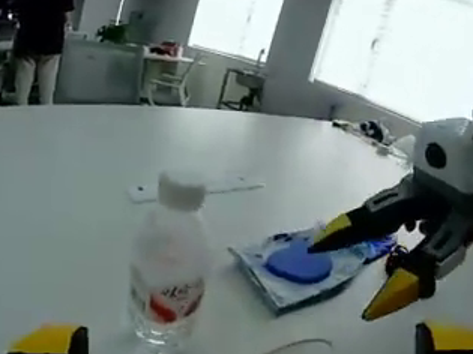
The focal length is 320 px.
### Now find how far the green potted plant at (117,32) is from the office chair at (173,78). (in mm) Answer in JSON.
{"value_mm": 979}

